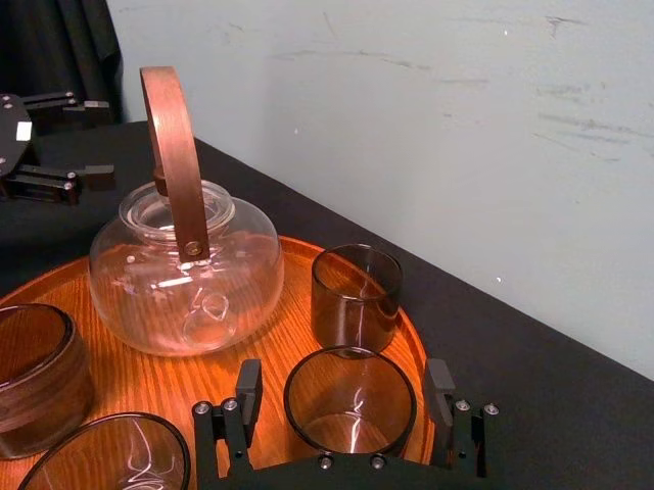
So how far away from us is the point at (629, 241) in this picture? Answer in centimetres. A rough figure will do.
Roughly 28 centimetres.
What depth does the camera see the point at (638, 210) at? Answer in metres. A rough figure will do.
0.27 metres from the camera.
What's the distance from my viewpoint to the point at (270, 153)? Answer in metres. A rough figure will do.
I'd estimate 0.58 metres.
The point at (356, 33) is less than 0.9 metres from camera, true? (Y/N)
Y.
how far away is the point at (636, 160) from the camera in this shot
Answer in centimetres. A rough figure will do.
26 centimetres.
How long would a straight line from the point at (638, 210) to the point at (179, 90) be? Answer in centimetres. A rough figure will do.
That's roughly 30 centimetres.
